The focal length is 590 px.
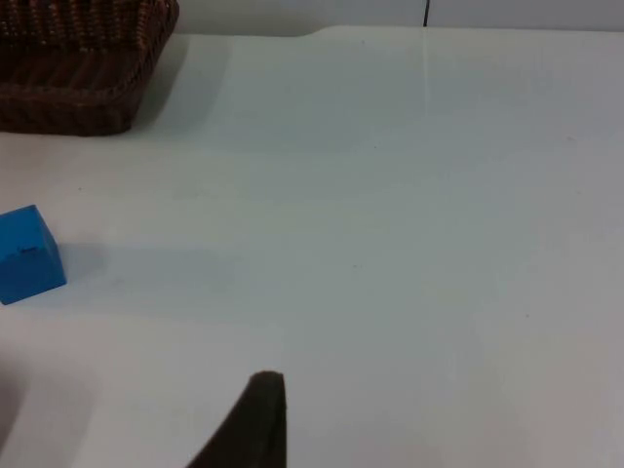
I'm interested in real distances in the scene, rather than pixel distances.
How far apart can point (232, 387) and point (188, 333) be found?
0.190 ft

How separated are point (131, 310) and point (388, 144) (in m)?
0.291

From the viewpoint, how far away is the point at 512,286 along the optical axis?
1.553 feet

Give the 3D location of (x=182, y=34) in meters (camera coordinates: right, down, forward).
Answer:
(-0.154, -0.261, 0.722)

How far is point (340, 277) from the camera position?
481 millimetres

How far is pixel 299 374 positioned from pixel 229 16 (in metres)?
0.485

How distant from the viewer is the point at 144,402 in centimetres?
41.5

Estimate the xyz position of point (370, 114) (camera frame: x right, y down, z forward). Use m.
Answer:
(0.061, -0.142, 0.617)

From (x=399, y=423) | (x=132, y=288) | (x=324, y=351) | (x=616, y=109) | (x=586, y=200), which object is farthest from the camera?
(x=616, y=109)

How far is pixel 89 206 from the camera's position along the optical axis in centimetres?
53.8

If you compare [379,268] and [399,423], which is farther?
[379,268]

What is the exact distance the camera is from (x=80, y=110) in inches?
21.68

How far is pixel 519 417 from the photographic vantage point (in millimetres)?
403

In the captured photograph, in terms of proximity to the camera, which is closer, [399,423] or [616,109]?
[399,423]

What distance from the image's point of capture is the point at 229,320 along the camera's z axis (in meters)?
0.457

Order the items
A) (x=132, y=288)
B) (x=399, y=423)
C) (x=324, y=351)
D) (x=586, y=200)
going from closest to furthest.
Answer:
(x=399, y=423), (x=324, y=351), (x=132, y=288), (x=586, y=200)

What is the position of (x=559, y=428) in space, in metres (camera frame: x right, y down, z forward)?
(0.164, 0.118, 0.397)

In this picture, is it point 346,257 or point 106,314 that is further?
point 346,257

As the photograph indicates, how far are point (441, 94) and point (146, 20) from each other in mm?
324

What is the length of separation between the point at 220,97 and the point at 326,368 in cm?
34.6

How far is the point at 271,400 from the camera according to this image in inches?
3.92

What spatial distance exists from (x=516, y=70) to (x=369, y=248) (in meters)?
0.310

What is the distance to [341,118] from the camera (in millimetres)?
615
